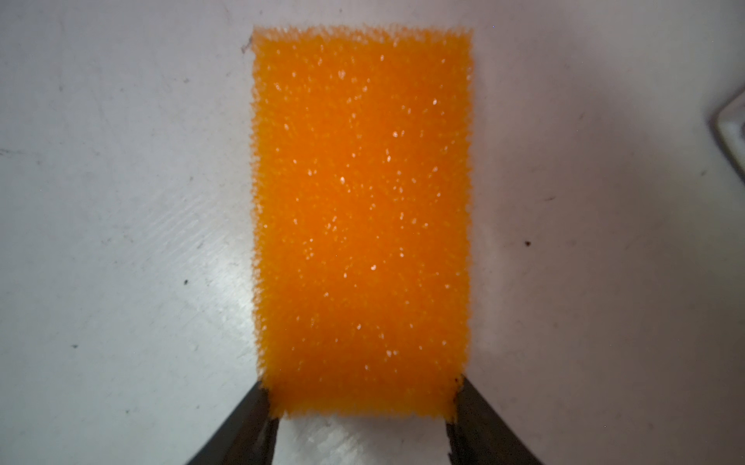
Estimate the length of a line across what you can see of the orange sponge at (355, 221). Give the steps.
True size ≈ 8.0 cm
Opposite edges: (254, 221), (468, 223)
Apparent size = sqrt((468 - 254)^2 + (223 - 221)^2) = 214 px
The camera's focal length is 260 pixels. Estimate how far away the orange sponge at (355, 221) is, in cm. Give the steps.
Distance from the camera = focal length * true size / apparent size = 260 * 8.0 / 214 = 9.7 cm
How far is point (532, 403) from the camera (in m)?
0.10
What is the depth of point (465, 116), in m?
0.10
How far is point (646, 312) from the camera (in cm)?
9.9
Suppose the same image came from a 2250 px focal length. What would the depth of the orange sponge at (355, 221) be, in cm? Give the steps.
Distance from the camera = focal length * true size / apparent size = 2250 * 8.0 / 214 = 84.1 cm
